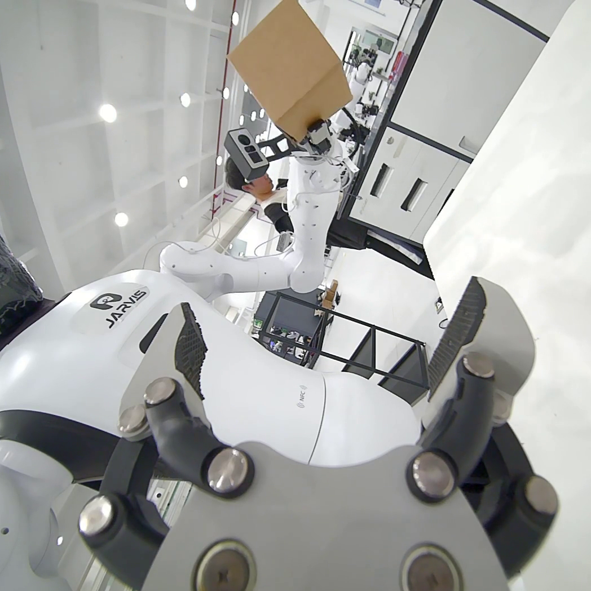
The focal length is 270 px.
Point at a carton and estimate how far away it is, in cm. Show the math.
Location: (292, 73)
Endpoints: (255, 97), (328, 43)
Size in the image = √((328 - 255)² + (97 - 43)²) = 91 px
Real size ≈ 8.1 cm
Distance = focal length · real size / size in the image = 270 · 8.1 / 91 = 24.0 cm
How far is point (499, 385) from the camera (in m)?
0.078
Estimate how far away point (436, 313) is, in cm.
216.8
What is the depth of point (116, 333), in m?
0.320
